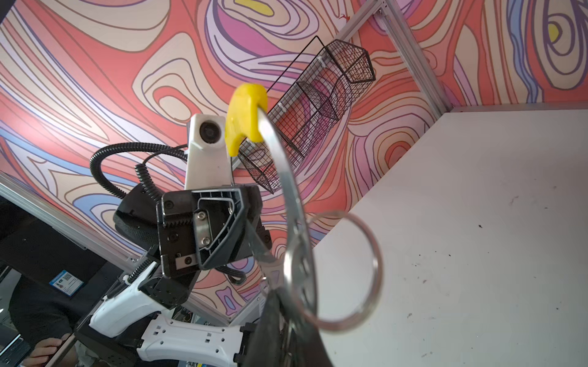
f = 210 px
Figure out whether the spot at pixel column 382, row 330 or the spot at pixel column 171, row 167 is nearer the camera. Return JSON.
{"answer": "spot at pixel column 382, row 330"}

Figure out whether the spot at pixel column 73, row 298 or the spot at pixel column 151, row 62 is nearer the camera. Return JSON.
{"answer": "spot at pixel column 151, row 62"}

Figure out whether the spot at pixel column 113, row 346 or the spot at pixel column 68, row 174 is nearer the camera. Return JSON.
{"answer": "spot at pixel column 113, row 346"}

